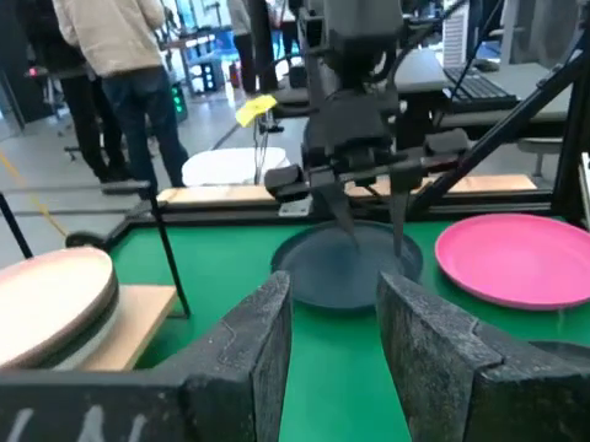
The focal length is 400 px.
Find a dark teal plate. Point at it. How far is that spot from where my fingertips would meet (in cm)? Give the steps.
Where the fingertips would meet: pixel (335, 294), depth ≈ 11.0 cm
Dark teal plate: pixel (332, 276), depth ≈ 52.3 cm
Forward = object depth − fingertip depth = 52.3 − 11.0 = 41.3 cm
Right of the fingertips ≈ 3.5 cm
Down from the fingertips ≈ 4.9 cm
Distance = √(forward² + right² + down²) = √(41.3² + 3.5² + 4.9²) = 41.7 cm
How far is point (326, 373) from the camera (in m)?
0.41
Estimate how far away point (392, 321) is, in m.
0.09
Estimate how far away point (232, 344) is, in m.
0.07
